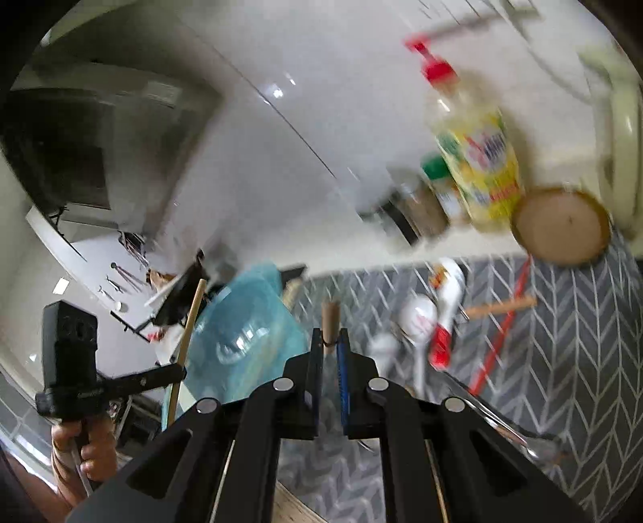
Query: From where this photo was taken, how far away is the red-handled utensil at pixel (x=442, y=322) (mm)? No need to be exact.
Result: 260 millimeters.
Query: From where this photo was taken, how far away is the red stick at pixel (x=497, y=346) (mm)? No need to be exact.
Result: 203 millimeters.
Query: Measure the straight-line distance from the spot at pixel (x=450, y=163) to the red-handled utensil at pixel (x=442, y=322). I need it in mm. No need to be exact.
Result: 190 millimeters.
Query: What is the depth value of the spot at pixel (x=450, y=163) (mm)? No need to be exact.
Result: 250 millimeters.
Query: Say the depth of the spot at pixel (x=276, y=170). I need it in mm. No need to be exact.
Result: 488 millimeters.
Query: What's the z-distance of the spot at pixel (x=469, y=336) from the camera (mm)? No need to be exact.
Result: 233 millimeters.
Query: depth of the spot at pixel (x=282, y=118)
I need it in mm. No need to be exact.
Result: 372 millimeters.
